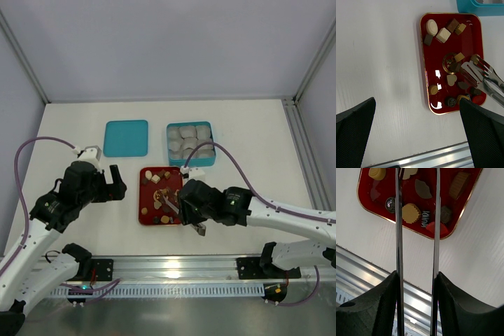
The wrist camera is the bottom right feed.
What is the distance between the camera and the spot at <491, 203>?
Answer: About 22.6 centimetres
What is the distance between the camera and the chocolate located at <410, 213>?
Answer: About 24.1 centimetres
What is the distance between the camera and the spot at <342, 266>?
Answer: About 33.1 centimetres
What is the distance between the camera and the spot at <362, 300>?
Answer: About 8.0 centimetres
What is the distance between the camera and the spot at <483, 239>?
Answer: About 24.1 centimetres
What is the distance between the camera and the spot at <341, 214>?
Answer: About 30.0 centimetres
